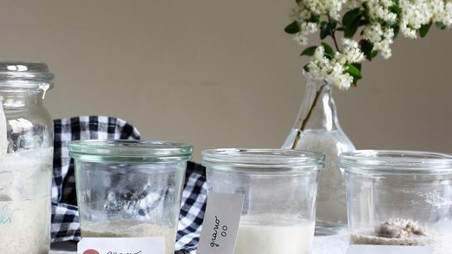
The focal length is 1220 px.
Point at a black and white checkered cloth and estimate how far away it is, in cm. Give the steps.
Position in the image: (68, 179)
Endpoints: (54, 157), (203, 216)
Span in the image = √((203 - 54)² + (216 - 157)²) = 160 px
Actual span ≈ 14.4 cm
Distance from the camera = focal length × actual span / span in the image = 1220 × 14.4 / 160 = 109.8 cm
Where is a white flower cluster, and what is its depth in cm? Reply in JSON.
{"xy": [378, 12], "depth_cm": 98.4}
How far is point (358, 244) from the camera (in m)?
0.846
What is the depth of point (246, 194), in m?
0.849
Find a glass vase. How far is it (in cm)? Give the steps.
Position in the image: (327, 142)
Endpoints: (311, 78), (334, 232)
Span in the image = √((334 - 311)² + (232 - 78)²) = 156 px
Actual span ≈ 13.1 cm
Distance from the camera = focal length × actual span / span in the image = 1220 × 13.1 / 156 = 102.4 cm
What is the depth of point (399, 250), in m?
0.839
